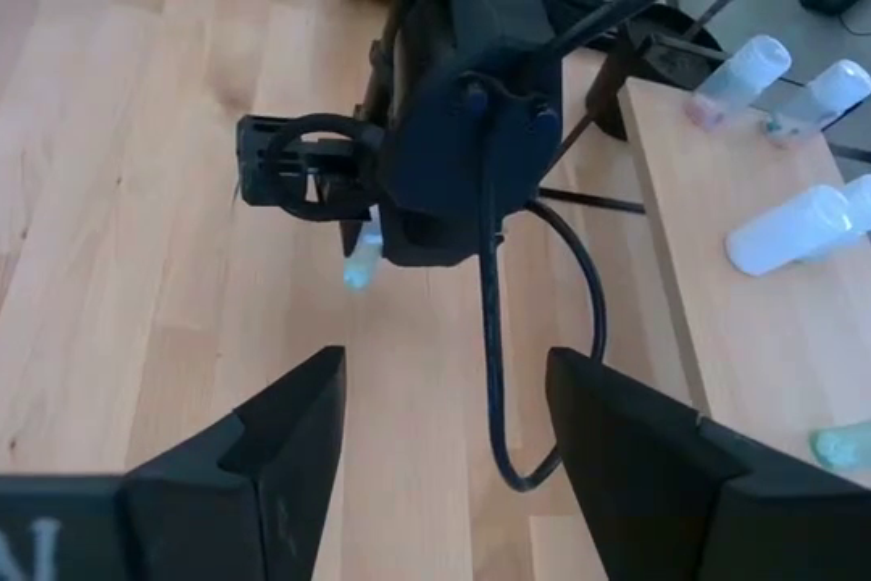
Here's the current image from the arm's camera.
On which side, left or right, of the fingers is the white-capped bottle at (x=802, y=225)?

right

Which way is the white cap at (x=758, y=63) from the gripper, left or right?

right

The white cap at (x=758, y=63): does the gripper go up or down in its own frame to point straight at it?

up

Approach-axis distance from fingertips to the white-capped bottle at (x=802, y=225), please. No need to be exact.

~21 centimeters

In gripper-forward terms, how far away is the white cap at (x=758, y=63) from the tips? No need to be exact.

~29 centimeters

